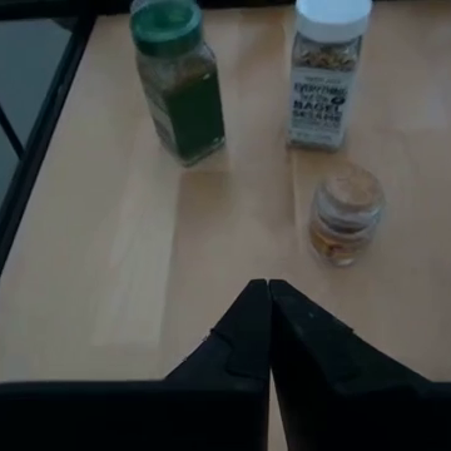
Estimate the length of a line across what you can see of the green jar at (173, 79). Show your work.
True size ~ 5.3 cm
Opposite edges: (142, 88), (216, 67)
Size in pixels = sqrt((216 - 142)**2 + (88 - 67)**2) = 77 px
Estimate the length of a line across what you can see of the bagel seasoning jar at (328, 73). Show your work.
True size ~ 4.0 cm
Opposite edges: (291, 70), (353, 75)
Size in pixels = sqrt((353 - 291)**2 + (75 - 70)**2) = 62 px
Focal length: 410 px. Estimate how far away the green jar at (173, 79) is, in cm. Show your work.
Depth = focal length * true size / size in pixels = 410 * 5.3 / 77 = 28.2 cm
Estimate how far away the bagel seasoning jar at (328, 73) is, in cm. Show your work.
Depth = focal length * true size / size in pixels = 410 * 4.0 / 62 = 26.5 cm
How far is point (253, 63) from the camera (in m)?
0.388
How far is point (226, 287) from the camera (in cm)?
26.4
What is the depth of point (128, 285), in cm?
27.1
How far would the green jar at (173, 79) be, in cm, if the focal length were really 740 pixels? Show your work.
Depth = focal length * true size / size in pixels = 740 * 5.3 / 77 = 50.9 cm
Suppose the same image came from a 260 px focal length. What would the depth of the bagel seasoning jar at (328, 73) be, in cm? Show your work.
Depth = focal length * true size / size in pixels = 260 * 4.0 / 62 = 16.8 cm
